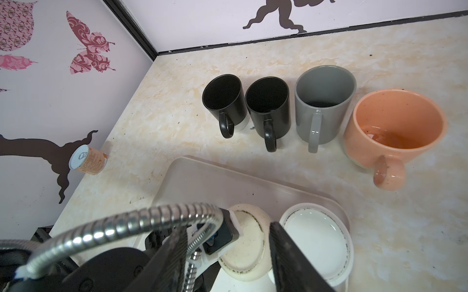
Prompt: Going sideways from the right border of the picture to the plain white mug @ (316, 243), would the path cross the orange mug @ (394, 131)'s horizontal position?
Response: yes

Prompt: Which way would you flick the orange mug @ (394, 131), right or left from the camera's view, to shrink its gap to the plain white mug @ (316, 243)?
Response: left

